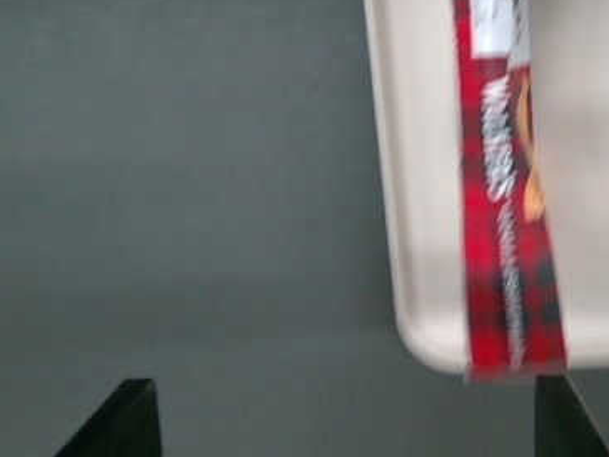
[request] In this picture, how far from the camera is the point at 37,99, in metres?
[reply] 0.381 metres
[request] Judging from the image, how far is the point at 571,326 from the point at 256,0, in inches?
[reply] 9.7 inches
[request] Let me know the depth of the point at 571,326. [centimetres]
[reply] 34.7 centimetres
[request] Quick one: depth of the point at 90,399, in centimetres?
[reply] 43.1 centimetres
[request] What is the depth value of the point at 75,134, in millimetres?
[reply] 382 millimetres
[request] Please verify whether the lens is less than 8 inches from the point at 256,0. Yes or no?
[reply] no
